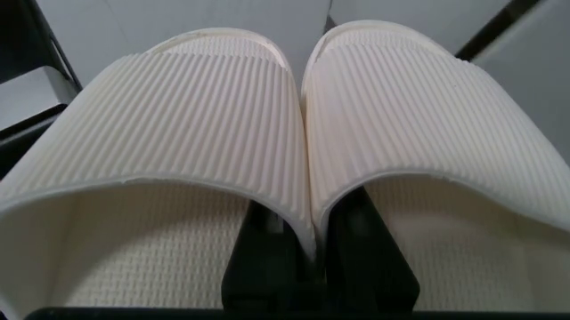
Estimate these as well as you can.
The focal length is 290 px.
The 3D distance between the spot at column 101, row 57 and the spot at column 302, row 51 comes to 53 centimeters.
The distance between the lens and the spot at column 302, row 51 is 74 centimeters.
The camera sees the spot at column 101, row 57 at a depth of 76 centimeters.
